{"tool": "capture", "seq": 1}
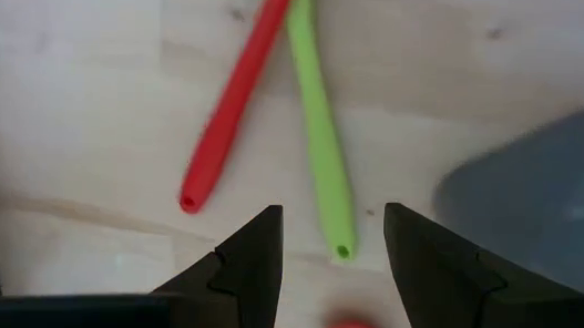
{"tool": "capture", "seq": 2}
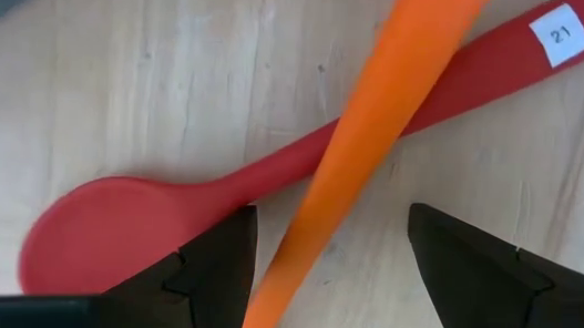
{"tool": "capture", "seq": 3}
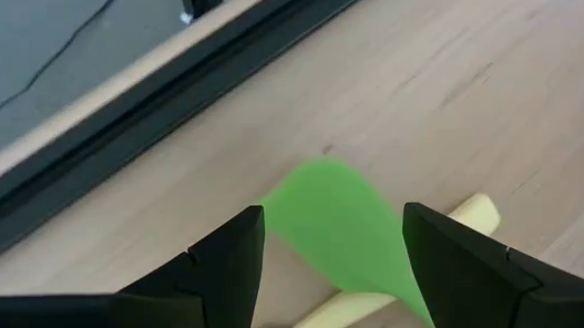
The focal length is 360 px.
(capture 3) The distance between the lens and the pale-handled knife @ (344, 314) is 5.8 inches.
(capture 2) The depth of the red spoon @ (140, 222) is 4.4 inches.
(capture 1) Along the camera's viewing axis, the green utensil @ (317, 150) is 7.1 inches out.
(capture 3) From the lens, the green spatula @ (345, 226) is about 6.0 inches away.
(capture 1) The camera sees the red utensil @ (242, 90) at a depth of 6.7 inches.
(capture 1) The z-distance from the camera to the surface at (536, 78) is 6.3 inches.
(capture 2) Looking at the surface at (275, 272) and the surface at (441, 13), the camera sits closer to the surface at (441, 13).
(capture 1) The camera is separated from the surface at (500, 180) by 7.1 inches.
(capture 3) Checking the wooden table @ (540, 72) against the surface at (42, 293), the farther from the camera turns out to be the wooden table @ (540, 72).
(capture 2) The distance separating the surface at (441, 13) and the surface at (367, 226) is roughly 2.5 inches.
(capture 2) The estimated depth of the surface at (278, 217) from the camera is 4.4 inches.
